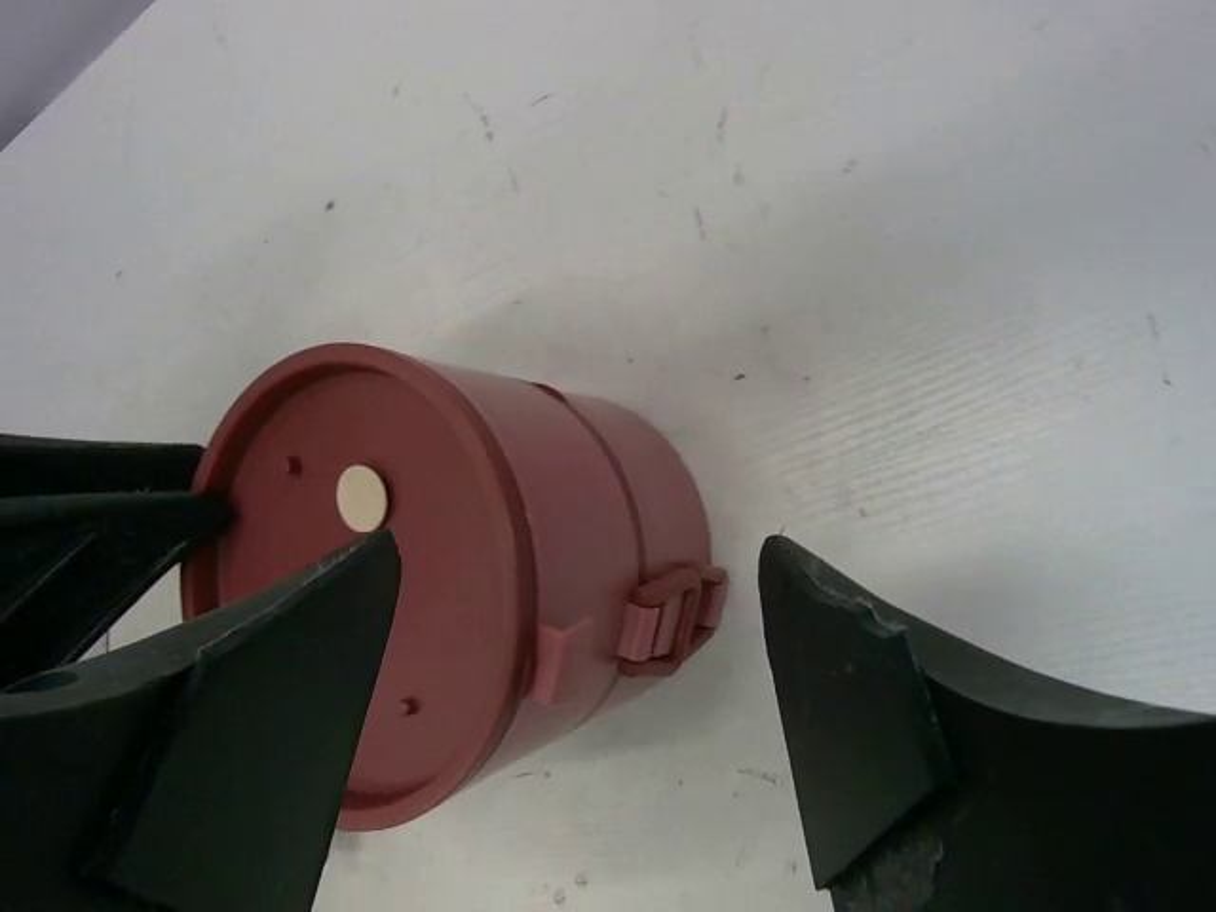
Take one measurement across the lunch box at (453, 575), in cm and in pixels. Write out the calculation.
True span ≈ 14.0 cm
Opposite edges: (325, 347), (547, 741)
Span in the image = √((547 − 325)² + (741 − 347)²) = 452 px
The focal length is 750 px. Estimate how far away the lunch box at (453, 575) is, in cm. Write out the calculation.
Distance = focal length × true span / span in the image = 750 × 14.0 / 452 = 23.2 cm
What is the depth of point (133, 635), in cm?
49.0
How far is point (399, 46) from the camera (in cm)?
40.3
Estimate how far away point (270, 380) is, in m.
0.238
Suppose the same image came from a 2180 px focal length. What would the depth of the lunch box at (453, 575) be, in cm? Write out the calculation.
Distance = focal length × true span / span in the image = 2180 × 14.0 / 452 = 67.5 cm
